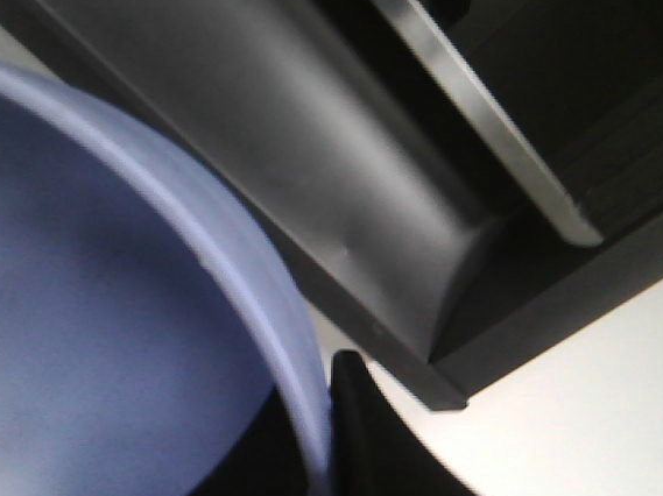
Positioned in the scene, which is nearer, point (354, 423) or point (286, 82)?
point (354, 423)

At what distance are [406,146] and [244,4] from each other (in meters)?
0.111

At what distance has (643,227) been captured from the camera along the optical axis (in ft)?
0.818

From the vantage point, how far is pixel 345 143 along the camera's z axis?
0.309 meters

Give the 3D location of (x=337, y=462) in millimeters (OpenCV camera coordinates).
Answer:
(1, 31, 84)

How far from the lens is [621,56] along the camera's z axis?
0.296 meters

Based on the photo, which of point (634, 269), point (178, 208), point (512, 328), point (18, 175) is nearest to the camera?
point (178, 208)

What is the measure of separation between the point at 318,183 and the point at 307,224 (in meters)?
0.023

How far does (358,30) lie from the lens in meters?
0.291

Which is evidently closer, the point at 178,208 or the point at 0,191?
the point at 178,208

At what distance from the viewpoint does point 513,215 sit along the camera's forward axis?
12.96 inches

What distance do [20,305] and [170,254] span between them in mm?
44

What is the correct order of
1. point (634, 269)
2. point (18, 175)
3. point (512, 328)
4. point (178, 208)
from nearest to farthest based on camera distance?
point (178, 208), point (18, 175), point (634, 269), point (512, 328)

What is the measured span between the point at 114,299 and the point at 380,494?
0.101m

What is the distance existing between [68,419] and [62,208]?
55 millimetres

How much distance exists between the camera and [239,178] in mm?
285

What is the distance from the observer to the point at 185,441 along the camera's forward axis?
0.474 feet

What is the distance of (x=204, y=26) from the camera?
0.271 metres

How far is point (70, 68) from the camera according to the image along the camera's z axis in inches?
10.09

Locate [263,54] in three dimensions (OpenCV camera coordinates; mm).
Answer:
(-34, -97, 283)

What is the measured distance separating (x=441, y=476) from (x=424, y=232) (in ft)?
0.868

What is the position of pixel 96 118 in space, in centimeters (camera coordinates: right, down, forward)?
(-3.7, -2.1, 9.0)

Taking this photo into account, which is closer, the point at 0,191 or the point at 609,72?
the point at 0,191
